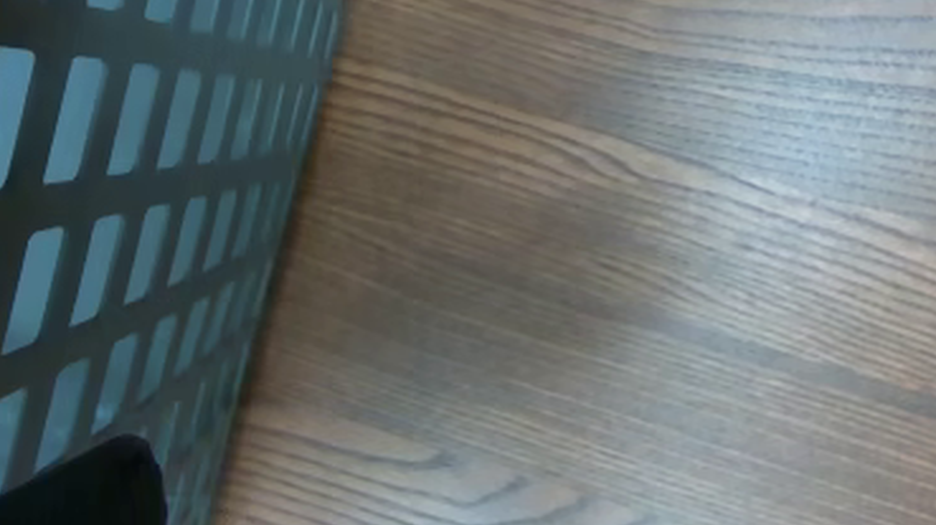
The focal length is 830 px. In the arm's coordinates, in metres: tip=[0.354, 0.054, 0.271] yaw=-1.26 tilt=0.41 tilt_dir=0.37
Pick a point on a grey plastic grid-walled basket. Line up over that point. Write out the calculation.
Grey plastic grid-walled basket: at (87, 186)
Spot straight below the gripper: (595, 240)
Offset right in the image ≈ -0.108 m
Offset up in the image ≈ 0.030 m
Image right, in the arm's axes = (cos(yaw), sin(yaw)) = (cos(-1.26), sin(-1.26)) = (0.306, -0.952)
Image up, in the arm's axes = (-sin(yaw), cos(yaw)) = (0.952, 0.306)
Move = offset right * image right + offset up * image up = -0.108 * (0.306, -0.952) + 0.030 * (0.952, 0.306) = (-0.004, 0.112) m
New position = tip + move = (0.354, 0.054) + (-0.004, 0.112) = (0.350, 0.166) m
Distance to move = sqrt((-0.004)^2 + 0.112^2) = 0.112 m
Lined up before the move (within 0.02 m)? 0.112 >= 0.02, so no
